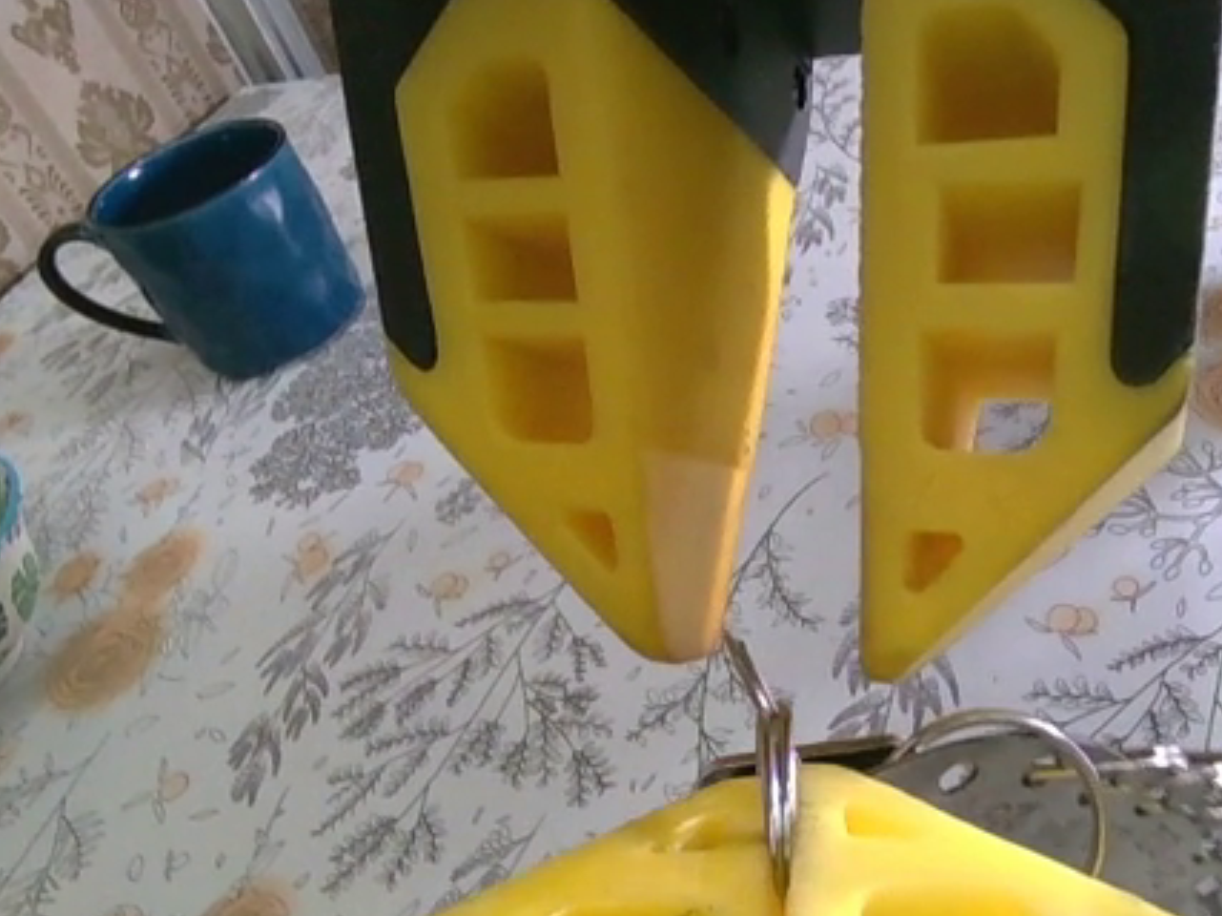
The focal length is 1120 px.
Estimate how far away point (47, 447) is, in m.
0.500
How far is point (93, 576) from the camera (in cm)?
42.3
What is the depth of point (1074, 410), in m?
0.087
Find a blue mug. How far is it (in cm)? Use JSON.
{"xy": [218, 221], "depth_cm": 44.9}
